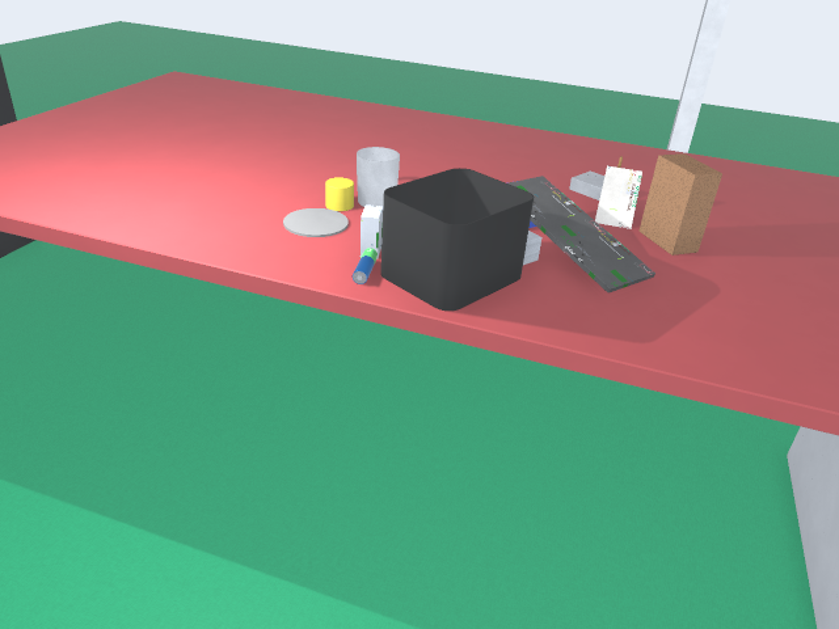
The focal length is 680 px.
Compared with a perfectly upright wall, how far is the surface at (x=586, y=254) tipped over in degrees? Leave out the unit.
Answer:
77
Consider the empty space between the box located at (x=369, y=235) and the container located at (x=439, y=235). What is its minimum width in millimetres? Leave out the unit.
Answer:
27
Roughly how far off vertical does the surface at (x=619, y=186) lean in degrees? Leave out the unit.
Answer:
52
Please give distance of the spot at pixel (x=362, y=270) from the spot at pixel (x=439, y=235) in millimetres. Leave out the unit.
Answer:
136
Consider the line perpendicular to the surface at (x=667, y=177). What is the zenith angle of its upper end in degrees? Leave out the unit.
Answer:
90
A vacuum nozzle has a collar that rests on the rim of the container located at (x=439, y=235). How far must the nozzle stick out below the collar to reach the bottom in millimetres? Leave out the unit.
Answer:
119
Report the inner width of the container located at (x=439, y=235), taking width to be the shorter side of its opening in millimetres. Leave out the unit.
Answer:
139
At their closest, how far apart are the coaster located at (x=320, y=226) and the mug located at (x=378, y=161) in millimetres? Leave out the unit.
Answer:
52
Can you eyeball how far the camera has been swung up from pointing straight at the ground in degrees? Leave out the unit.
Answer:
58
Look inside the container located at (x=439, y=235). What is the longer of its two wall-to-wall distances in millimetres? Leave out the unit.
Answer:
163
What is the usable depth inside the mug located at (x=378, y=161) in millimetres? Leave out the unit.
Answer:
79
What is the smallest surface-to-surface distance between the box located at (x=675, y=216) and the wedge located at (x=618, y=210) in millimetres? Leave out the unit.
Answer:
14
